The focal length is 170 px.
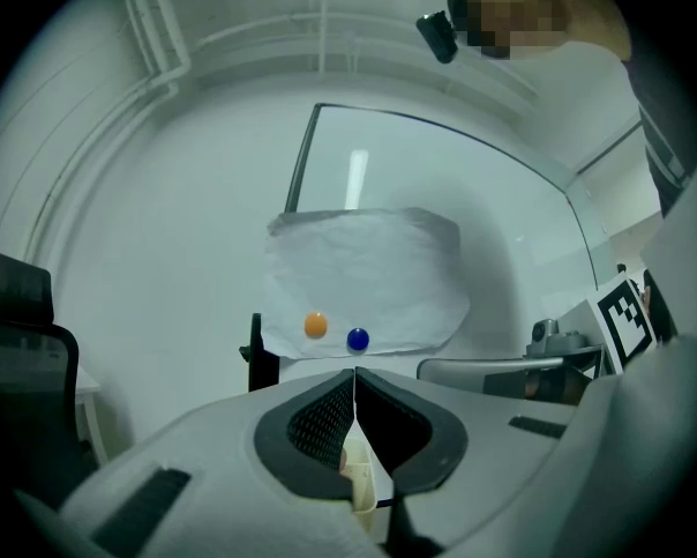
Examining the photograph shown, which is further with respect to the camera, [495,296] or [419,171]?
[419,171]

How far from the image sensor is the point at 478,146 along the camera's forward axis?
398 millimetres

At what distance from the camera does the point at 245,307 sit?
225 millimetres

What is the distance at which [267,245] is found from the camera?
0.244m

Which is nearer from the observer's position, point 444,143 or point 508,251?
point 508,251

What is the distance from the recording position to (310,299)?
0.756ft

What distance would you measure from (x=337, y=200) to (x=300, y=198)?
6.3cm

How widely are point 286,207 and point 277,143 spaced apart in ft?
0.640

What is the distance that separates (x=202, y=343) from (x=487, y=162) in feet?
2.570

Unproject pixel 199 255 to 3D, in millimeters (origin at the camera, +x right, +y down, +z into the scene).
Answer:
(-253, -40, 241)

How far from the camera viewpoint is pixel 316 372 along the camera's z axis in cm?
21.2

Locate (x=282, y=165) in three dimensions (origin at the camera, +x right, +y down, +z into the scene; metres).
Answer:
(-0.130, -0.223, 0.296)

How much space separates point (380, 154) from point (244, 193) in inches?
11.15

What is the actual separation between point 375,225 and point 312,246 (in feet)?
0.322

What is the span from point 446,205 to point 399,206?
0.101m

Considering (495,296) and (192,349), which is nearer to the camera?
(192,349)

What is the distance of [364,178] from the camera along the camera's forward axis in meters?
0.297

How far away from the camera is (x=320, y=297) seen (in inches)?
9.14

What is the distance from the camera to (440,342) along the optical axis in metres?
0.220

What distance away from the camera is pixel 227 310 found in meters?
0.224

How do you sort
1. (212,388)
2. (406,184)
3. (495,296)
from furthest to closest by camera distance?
(406,184) → (495,296) → (212,388)

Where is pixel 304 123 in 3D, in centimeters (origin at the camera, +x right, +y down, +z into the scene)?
(-10.9, -38.7, 34.2)

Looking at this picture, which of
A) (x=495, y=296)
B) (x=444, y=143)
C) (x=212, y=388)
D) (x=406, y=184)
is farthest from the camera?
(x=444, y=143)
